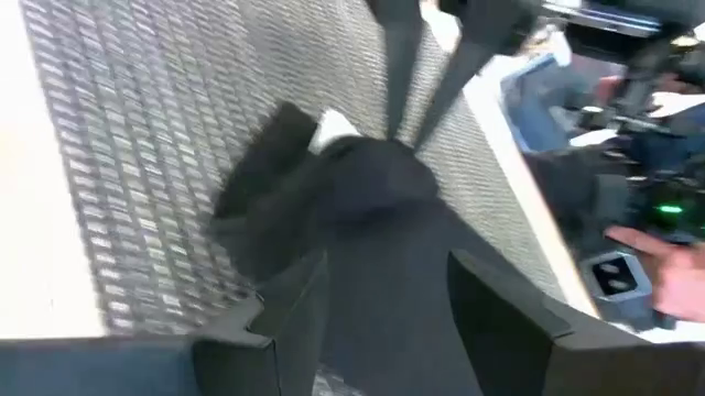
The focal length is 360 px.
Along the approach axis only, how far from the fingertips to the cloth seen at (x=375, y=220)?
A. 7 cm
B. 5 cm
C. 10 cm
-> A. 7 cm
